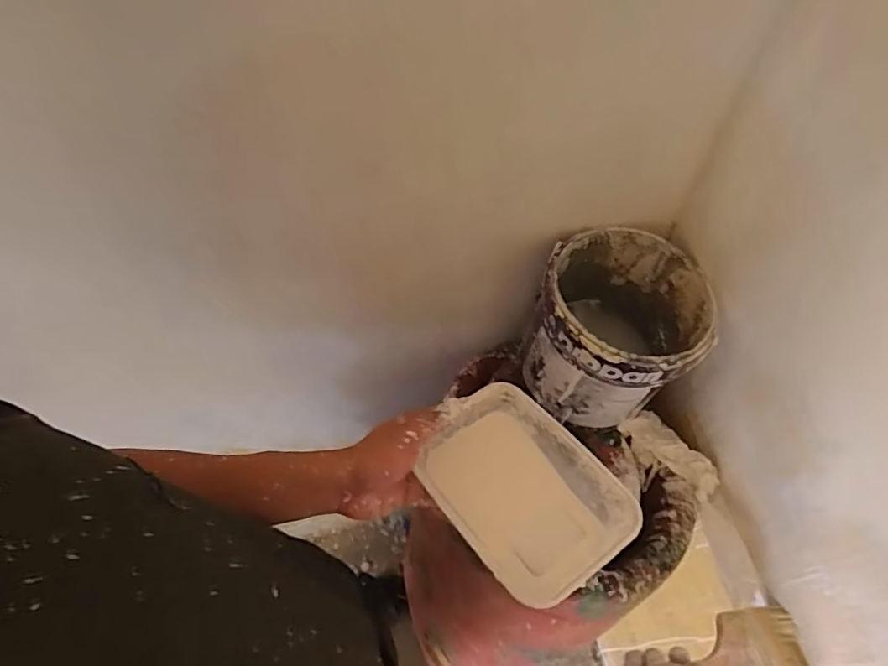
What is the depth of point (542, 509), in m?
0.417
